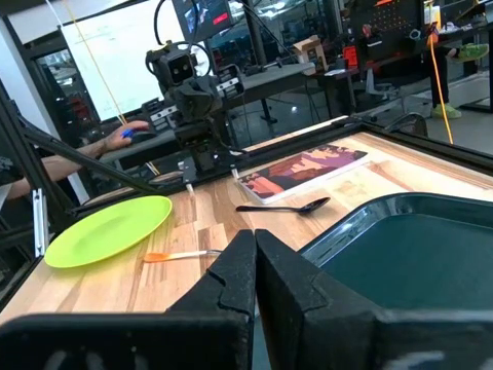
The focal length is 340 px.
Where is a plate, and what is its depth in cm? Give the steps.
Location: (106, 232)
Edges: (45, 261), (170, 204)
Size in the image = sqrt((170 - 45)**2 + (261 - 204)**2) = 137 px
Actual size ~ 24.7 cm
Depth = focal length * actual size / size in the image = 340 * 24.7 / 137 = 61.3 cm
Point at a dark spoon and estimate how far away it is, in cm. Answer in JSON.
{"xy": [304, 210], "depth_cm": 50.4}
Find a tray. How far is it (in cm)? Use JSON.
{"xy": [427, 251], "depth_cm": 34.9}
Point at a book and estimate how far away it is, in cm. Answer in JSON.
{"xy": [323, 162], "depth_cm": 65.3}
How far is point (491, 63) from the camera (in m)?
2.944
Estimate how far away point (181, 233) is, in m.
0.571
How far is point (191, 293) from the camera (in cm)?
6.6
